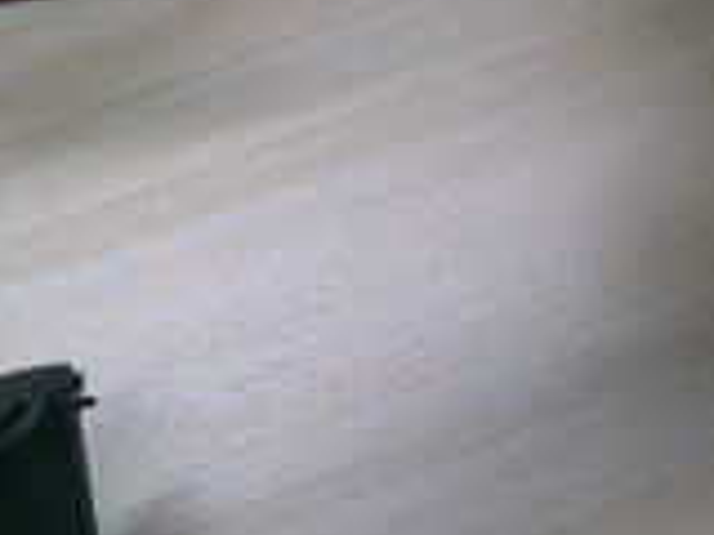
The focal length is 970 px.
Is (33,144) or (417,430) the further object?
(33,144)

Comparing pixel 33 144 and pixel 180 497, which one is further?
pixel 33 144

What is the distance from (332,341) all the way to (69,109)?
0.049 meters

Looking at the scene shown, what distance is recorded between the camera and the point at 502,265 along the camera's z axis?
11.1 centimetres

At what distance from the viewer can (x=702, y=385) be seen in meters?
0.101

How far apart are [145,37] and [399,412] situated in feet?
0.211

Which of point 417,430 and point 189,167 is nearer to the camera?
point 417,430

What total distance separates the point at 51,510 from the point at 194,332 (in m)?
0.033

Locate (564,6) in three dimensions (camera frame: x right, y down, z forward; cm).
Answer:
(2.8, -3.5, 13.1)

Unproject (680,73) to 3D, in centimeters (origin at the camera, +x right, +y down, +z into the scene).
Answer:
(4.2, -2.5, 12.3)

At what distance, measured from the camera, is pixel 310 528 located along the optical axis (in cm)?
9.8

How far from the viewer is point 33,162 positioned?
0.126 m

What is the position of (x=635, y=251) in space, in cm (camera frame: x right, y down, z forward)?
(3.3, -0.2, 11.0)

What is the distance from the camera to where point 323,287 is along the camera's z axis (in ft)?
0.369

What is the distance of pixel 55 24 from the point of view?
0.138m

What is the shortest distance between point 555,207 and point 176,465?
0.052 m

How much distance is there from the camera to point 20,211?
12.3cm

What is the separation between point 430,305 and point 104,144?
4.7cm

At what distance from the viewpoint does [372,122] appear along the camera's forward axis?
0.124 m

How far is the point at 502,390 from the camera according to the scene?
0.103 m
